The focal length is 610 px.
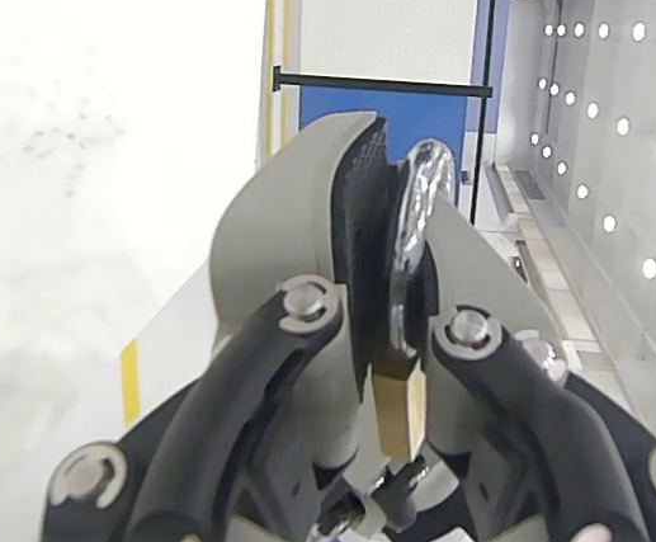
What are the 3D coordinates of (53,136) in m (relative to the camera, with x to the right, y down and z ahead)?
(-0.155, -0.076, 0.353)

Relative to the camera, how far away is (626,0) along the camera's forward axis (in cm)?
743.4

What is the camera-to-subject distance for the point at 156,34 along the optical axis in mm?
450

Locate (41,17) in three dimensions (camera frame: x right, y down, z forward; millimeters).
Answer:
(-152, -133, 318)

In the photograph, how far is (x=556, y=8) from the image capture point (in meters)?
7.77

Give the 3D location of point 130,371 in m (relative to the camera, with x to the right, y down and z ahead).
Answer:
(-0.625, 0.312, 2.073)

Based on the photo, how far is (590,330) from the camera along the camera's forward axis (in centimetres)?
869.9

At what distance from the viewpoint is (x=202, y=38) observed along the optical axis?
1.765ft

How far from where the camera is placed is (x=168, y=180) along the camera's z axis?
1.728ft

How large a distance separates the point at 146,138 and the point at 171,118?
4.7 centimetres

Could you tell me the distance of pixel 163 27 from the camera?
455 mm

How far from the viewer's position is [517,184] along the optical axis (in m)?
8.85

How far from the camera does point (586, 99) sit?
26.696 ft

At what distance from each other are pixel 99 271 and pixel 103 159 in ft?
0.26
